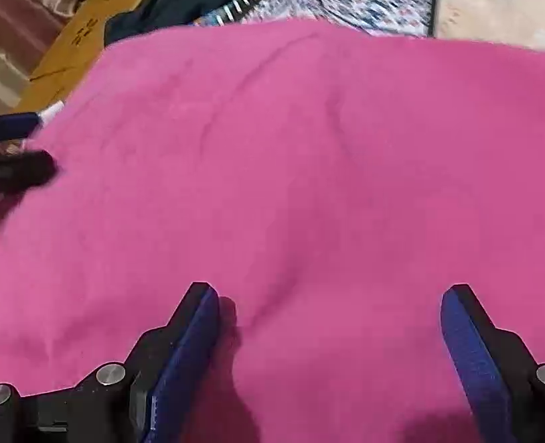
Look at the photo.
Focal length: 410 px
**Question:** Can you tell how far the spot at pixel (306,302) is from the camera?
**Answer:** Roughly 11.9 centimeters.

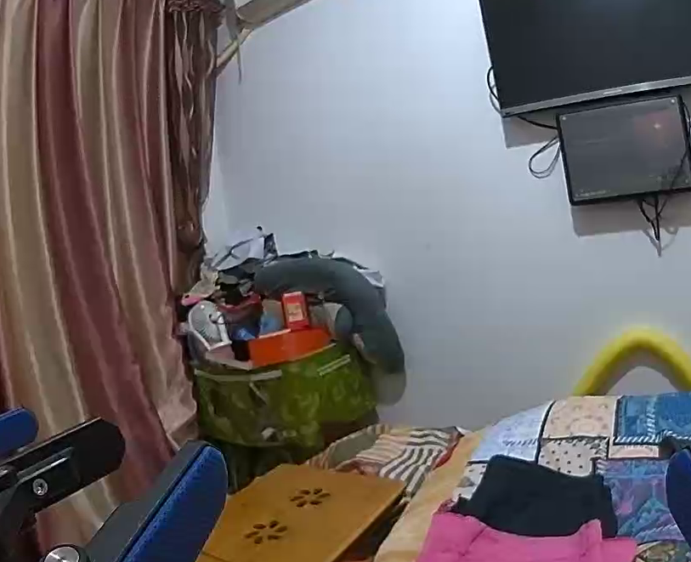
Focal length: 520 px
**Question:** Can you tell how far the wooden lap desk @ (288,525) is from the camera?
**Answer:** Roughly 87.3 centimeters.

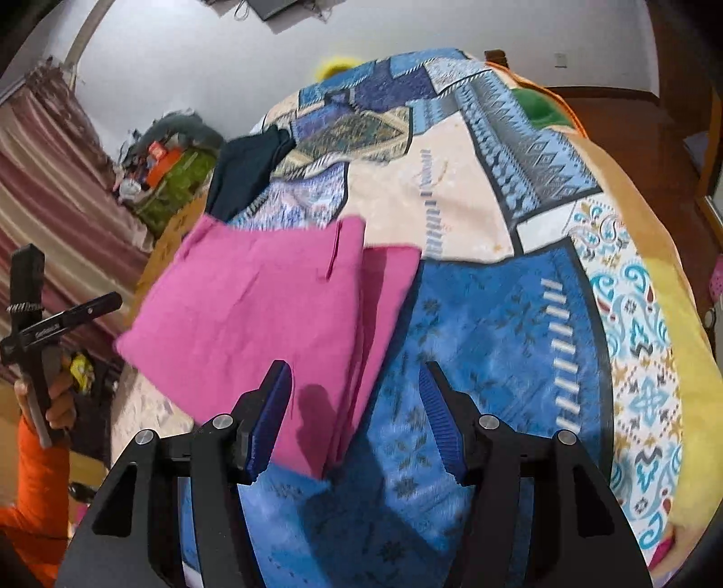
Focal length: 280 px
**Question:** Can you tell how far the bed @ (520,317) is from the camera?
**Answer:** Roughly 13.9 centimeters.

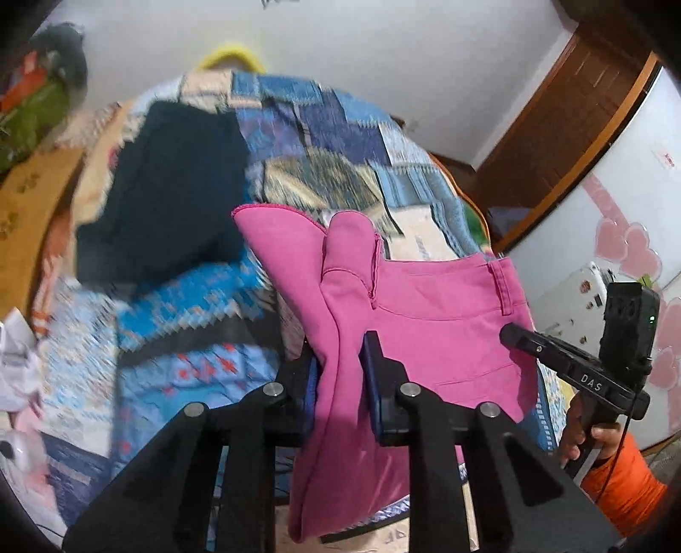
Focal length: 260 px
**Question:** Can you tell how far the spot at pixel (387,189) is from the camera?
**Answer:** Roughly 50.6 centimeters.

